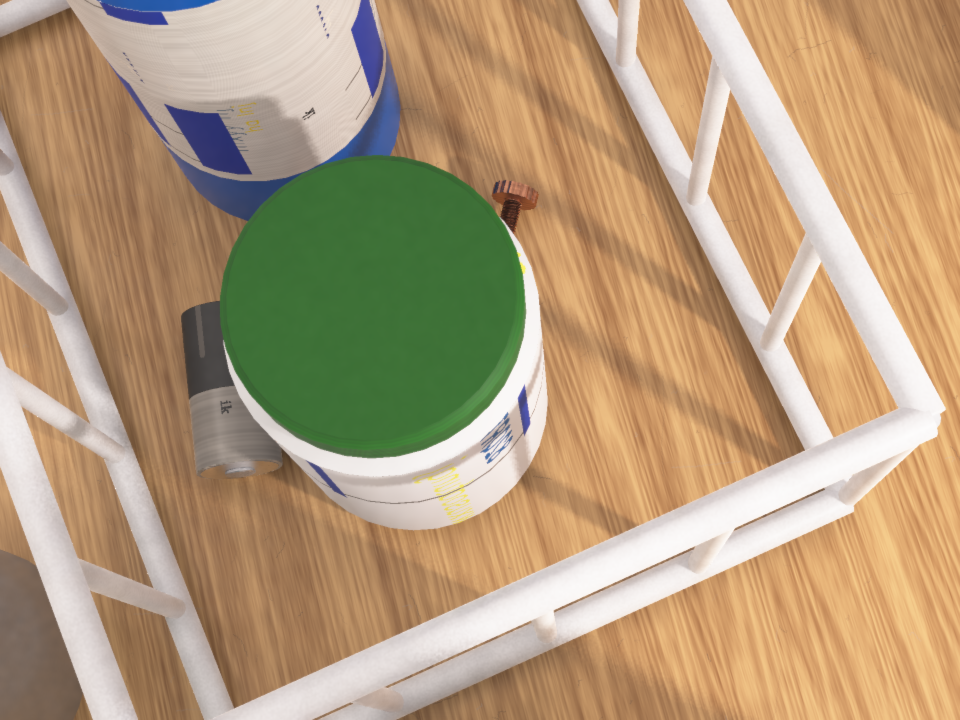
From where the camera sits, does the jar at pixel 389,339 lie nearer than the battery at pixel 220,405?
Yep
From where the camera sits, does point 292,117 lie nearer than point 795,492?
Nope
From where the camera sits, does point 88,385 lie nearer than point 361,419?
Nope
How far are the jar at pixel 389,339 and point 88,385 from each other (cm)?
15.3
